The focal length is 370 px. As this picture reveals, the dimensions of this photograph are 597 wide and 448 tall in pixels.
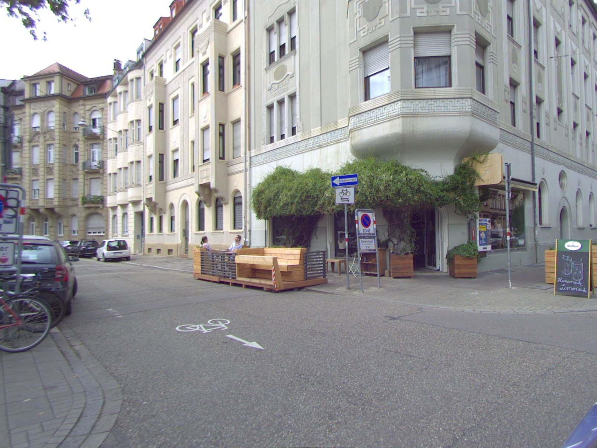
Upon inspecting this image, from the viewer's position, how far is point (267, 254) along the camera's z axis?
11980mm

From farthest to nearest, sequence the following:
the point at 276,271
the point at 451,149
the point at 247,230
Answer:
the point at 247,230 → the point at 451,149 → the point at 276,271

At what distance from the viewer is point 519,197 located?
15.3 metres

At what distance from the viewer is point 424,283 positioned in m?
10.1

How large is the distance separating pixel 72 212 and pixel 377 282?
4169 centimetres

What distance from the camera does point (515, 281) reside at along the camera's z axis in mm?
10075

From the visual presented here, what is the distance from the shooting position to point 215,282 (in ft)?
40.2

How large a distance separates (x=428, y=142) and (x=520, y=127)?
6.53 metres

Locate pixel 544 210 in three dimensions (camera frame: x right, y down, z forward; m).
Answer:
(11.72, -0.63, 17.24)

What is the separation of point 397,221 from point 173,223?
19.9m

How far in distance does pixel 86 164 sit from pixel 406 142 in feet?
132

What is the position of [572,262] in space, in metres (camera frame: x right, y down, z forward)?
(6.21, 0.85, 8.21)

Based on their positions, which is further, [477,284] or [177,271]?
[177,271]

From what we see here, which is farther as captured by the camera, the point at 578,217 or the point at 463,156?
the point at 578,217

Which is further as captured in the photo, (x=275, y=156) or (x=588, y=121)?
(x=588, y=121)

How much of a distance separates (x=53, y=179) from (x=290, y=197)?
38603 mm

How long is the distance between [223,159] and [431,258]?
11878 millimetres

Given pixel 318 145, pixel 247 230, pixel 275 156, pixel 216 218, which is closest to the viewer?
pixel 318 145

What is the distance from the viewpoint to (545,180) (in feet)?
55.4

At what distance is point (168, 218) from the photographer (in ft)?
89.2

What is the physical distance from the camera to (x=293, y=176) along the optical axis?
15025mm

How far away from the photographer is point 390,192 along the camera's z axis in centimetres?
1067

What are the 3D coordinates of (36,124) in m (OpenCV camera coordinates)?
(-29.41, -10.69, 42.41)
